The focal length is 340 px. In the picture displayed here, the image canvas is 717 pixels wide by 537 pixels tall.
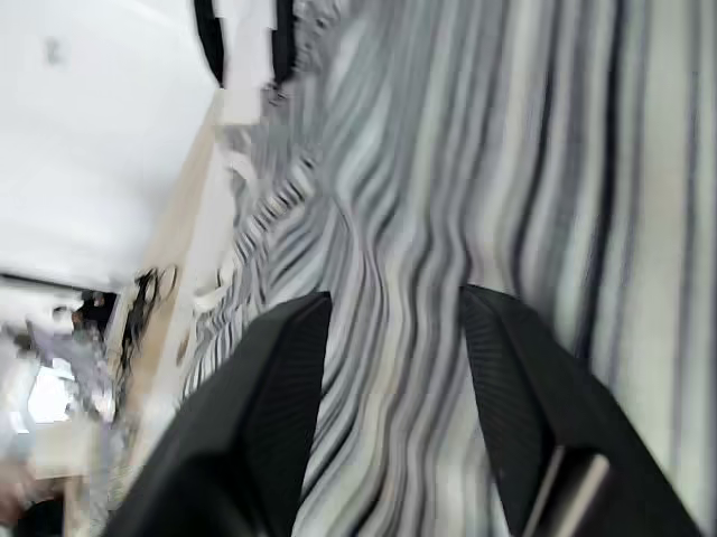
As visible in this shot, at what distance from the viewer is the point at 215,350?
267mm

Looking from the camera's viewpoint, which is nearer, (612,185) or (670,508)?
(670,508)

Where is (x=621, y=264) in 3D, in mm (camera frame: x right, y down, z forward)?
(56, -5, 76)

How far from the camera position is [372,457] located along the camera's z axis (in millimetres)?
117

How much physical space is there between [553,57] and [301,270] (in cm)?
14.3

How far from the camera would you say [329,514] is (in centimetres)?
12.3

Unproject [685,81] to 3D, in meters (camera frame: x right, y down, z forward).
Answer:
(0.071, -0.047, 0.075)

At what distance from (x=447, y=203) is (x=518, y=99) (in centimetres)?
3.8

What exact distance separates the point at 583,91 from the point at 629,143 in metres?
0.023

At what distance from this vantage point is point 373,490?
0.373 feet

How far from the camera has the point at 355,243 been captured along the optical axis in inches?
6.09

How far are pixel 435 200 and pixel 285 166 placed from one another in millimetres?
168

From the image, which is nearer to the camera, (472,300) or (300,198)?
(472,300)

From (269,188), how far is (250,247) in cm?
4.9

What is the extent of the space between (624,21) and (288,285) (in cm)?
17.5

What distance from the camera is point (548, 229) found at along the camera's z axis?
0.297 feet

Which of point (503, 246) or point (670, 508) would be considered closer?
point (670, 508)

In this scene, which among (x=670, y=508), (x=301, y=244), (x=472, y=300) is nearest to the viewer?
(x=670, y=508)

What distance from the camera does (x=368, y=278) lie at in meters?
0.141

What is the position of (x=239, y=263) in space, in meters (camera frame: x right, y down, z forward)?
(-0.110, -0.020, 0.282)

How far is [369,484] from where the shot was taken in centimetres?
11.5

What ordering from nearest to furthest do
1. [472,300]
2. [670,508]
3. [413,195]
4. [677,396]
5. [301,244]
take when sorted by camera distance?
[670,508], [677,396], [472,300], [413,195], [301,244]

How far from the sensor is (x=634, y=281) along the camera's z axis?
0.073 metres
